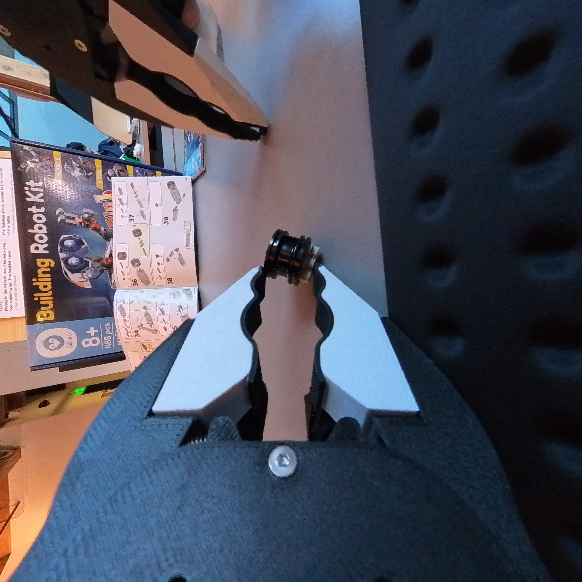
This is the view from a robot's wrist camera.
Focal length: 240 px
**Question:** Next: depth of the surface at (28, 539) minus depth of the surface at (382, 555). [inches] Return JSON.
**Answer:** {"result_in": 165.7}

**Question:** Next: depth of the surface at (86, 5) minus depth of the surface at (549, 182). [inches] Return JSON.
**Answer:** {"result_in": 2.8}

**Question:** Work out how far the surface at (403, 380) is from the camera's viewpoint. [inches] Return JSON.
**Answer:** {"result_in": 2.8}

**Question:** Q: distance between the surface at (381, 68) and the surface at (382, 555)? [inches] Return JSON.
**Answer:** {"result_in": 5.3}

